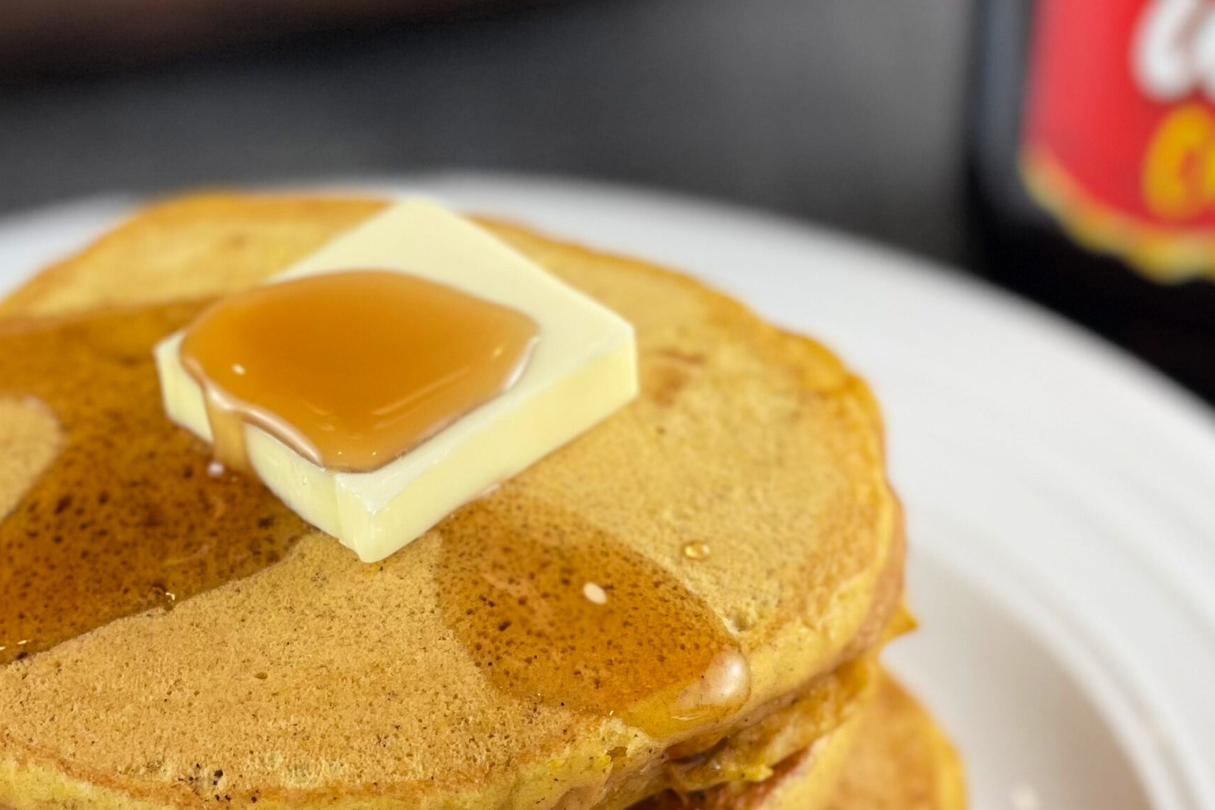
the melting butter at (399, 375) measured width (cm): 3.2
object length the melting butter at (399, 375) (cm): 4.7
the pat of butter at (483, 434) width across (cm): 2.9
